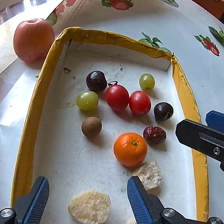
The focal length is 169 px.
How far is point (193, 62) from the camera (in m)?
0.270
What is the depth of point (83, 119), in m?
0.198
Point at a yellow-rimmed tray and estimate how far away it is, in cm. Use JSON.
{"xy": [30, 126], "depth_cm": 14.5}
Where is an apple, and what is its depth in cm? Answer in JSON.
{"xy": [33, 40], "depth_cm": 19.9}
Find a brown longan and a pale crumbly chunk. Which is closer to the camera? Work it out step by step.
Brown longan: at (91, 126), depth ≈ 17.5 cm
Pale crumbly chunk: at (89, 208), depth ≈ 12.6 cm
Comparison: 12.6 < 17.5
Answer: pale crumbly chunk
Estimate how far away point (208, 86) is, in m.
0.258
